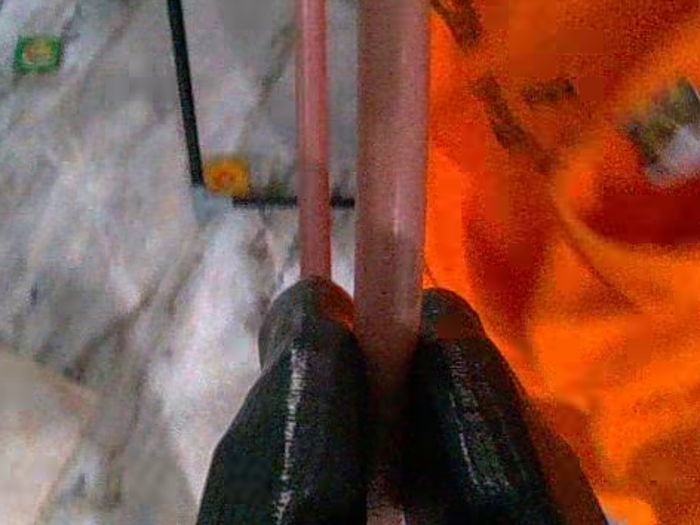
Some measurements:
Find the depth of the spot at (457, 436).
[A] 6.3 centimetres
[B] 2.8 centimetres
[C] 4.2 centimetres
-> [A]
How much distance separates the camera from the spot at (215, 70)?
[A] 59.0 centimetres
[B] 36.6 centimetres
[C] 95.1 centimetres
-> [C]
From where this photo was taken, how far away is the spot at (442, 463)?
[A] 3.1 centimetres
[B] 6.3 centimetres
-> [B]
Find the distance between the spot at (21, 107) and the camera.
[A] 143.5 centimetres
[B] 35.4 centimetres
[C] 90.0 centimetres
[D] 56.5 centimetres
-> [C]
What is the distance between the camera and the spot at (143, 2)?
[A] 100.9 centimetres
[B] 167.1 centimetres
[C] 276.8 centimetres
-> [A]
